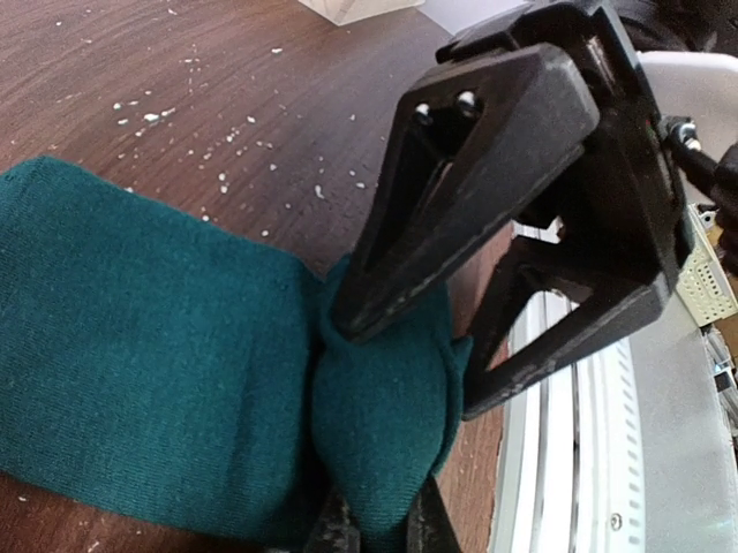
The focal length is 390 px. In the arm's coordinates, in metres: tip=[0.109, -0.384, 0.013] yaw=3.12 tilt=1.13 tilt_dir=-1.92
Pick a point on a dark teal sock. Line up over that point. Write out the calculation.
Dark teal sock: at (178, 373)
Spot straight below the gripper: (383, 485)
Gap right in the picture ≈ -0.055 m
Gap up in the picture ≈ 0.021 m
Picture right, in the arm's axes = (cos(yaw), sin(yaw)) = (cos(3.12), sin(3.12)) = (-1.000, 0.022)
Picture up, in the arm's axes = (-sin(yaw), cos(yaw)) = (-0.022, -1.000)
Move = gap right × picture right + gap up × picture up = -0.055 × (-1.000, 0.022) + 0.021 × (-0.022, -1.000) = (0.055, -0.022) m
Target = tip + move = (0.109, -0.384) + (0.055, -0.022) = (0.164, -0.406) m
Length of the move = √(0.055² + (-0.022)²) = 0.059 m
Lined up already (within 0.02 m)? 0.059 ≥ 0.02, so no
